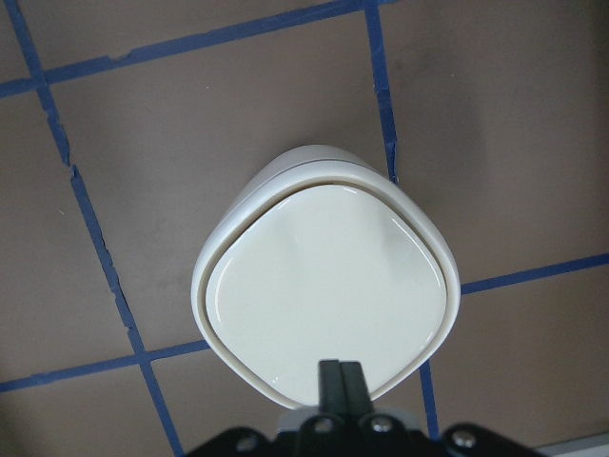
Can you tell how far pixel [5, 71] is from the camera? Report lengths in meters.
I'd say 0.312 m.
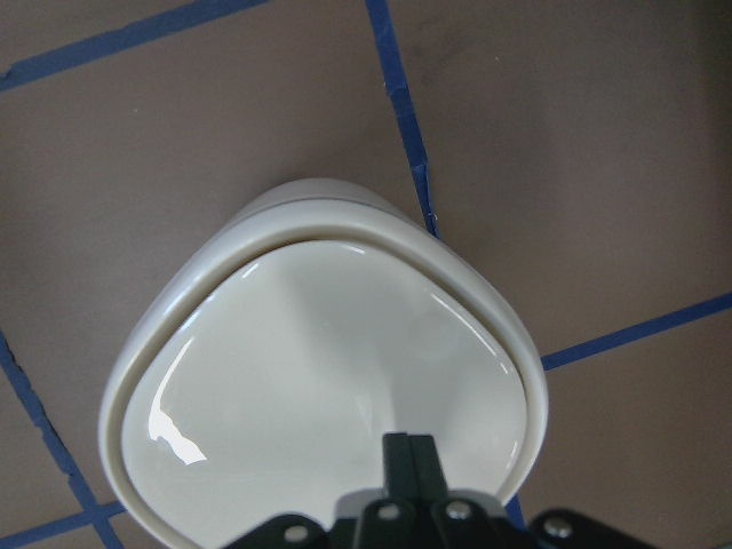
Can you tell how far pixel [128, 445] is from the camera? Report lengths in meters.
I'd say 0.155 m.
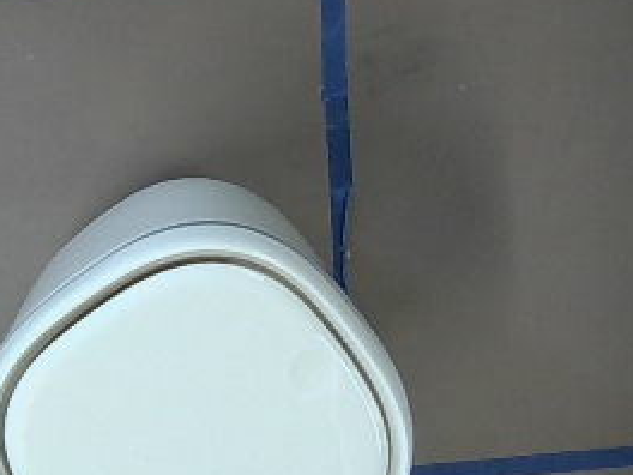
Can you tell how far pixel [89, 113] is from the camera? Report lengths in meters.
I'd say 0.460 m.
